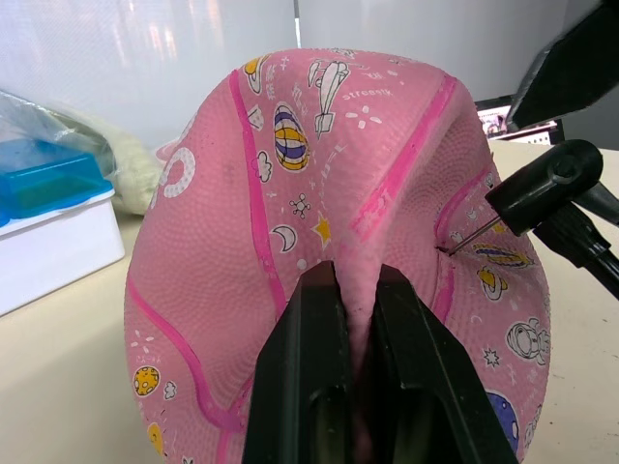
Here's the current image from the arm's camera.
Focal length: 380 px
[request] Estimate how far from the lens the ball located at (290, 140) is. I need it in cm. Answer in JSON.
[reply] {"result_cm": 11.2}
[request] The surface at (288, 174) from the ball located at (290, 140), distance (cm)? Answer in JSON.
[reply] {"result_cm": 1.0}
[request] Tell me whether the surface at (485, 352) is closer to the camera than the surface at (456, 252). Answer in JSON.
[reply] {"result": true}
[request] Along the viewing direction, how far away is the surface at (390, 269) (cm)? Answer in JSON.
[reply] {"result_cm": 8.2}
[request] Estimate how far the surface at (390, 269) lies from the surface at (485, 352) in the physical scene. I need it in cm. Answer in JSON.
[reply] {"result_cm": 4.1}
[request] How much depth separates the surface at (357, 429) from the surface at (452, 217) (cm)? Answer in JSON.
[reply] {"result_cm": 6.5}
[request] Is the surface at (288, 174) farther from the camera than the surface at (323, 157)? Answer in JSON.
[reply] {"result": true}
